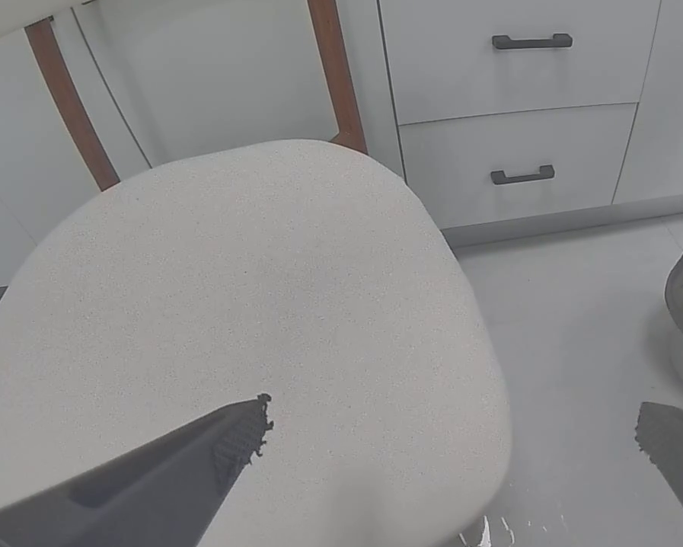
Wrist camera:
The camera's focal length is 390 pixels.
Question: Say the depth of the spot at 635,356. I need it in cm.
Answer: approximately 54.0 cm

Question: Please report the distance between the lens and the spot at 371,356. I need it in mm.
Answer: approximately 214 mm

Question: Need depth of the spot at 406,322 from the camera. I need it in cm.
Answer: approximately 22.5 cm

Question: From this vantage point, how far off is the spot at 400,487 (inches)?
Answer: approximately 6.7 in

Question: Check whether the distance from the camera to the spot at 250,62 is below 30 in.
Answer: yes

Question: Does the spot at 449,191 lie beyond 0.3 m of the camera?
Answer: yes

